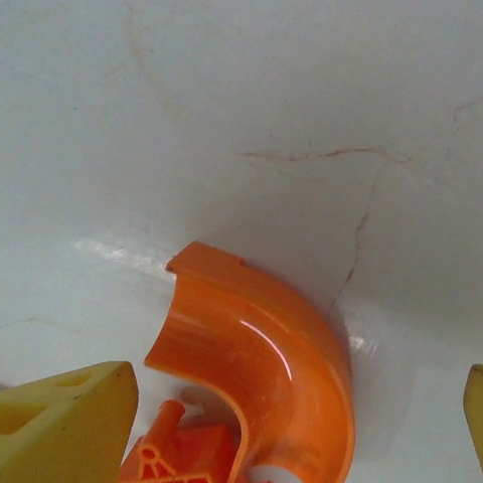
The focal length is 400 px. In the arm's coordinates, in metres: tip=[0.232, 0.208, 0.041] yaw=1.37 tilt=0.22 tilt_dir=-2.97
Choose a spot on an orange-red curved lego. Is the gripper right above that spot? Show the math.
Orange-red curved lego: at (240, 336)
Where the gripper would land: (304, 363)
Error right in the image ≈ -0.018 m
Error up in the image ≈ 0.003 m
Image right, in the arm's axes = (cos(yaw), sin(yaw)) = (cos(1.37), sin(1.37)) = (0.199, 0.980)
Image up, in the arm's axes = (-sin(yaw), cos(yaw)) = (-0.980, 0.199)
Move = error right · image right + error up · image up = -0.018 · (0.199, 0.980) + 0.003 · (-0.980, 0.199) = (-0.007, -0.017) m
Goal = tip + move = (0.232, 0.208) + (-0.007, -0.017) = (0.225, 0.191) m
Distance to move = √((-0.007)² + (-0.017)²) = 0.018 m
Lined up (within 0.02 m)? 0.018 < 0.02, so yes
